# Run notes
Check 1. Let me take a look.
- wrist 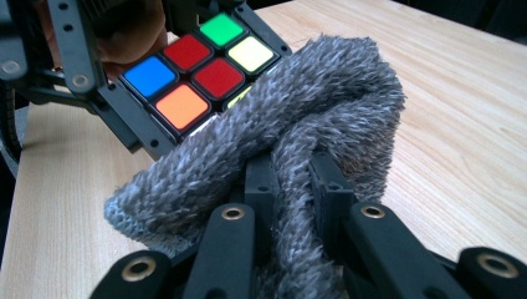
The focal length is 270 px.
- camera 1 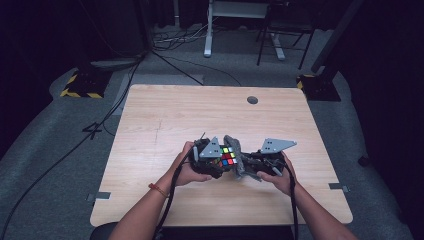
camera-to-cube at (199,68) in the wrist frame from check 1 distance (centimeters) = 11
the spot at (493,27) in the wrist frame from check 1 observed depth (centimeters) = 108
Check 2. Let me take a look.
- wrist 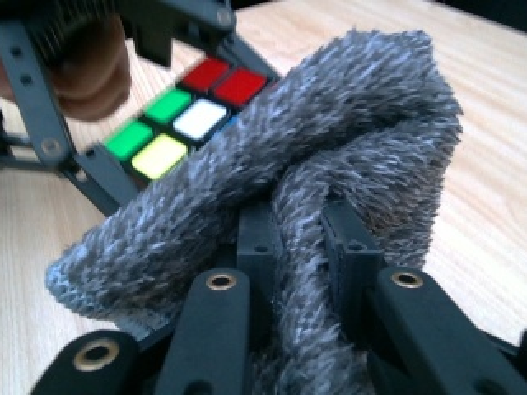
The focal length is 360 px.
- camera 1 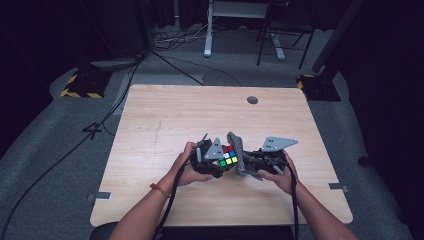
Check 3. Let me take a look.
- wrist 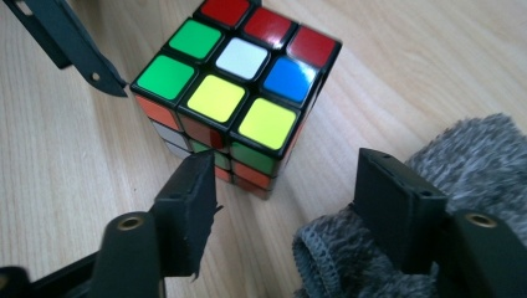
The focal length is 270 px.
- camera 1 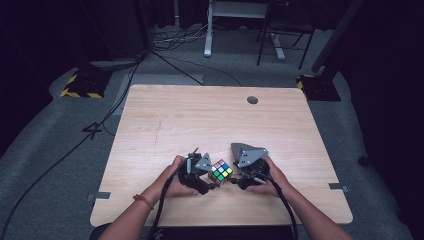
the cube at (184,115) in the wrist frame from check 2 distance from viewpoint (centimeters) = 12
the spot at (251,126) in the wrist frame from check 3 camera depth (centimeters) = 8
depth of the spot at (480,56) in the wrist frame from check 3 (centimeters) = 18
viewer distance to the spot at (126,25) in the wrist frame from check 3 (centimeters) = 17
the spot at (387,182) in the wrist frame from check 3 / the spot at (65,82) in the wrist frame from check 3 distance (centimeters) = 17
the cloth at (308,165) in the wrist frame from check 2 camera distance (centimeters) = 9
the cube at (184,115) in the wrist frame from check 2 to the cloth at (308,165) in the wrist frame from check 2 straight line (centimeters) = 5
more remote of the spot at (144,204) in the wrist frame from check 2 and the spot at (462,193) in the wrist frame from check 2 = spot at (462,193) in the wrist frame from check 2
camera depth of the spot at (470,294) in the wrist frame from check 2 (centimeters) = 20
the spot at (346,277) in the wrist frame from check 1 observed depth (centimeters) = 7
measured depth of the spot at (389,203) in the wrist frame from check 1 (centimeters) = 21
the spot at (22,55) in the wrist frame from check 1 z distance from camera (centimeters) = 10
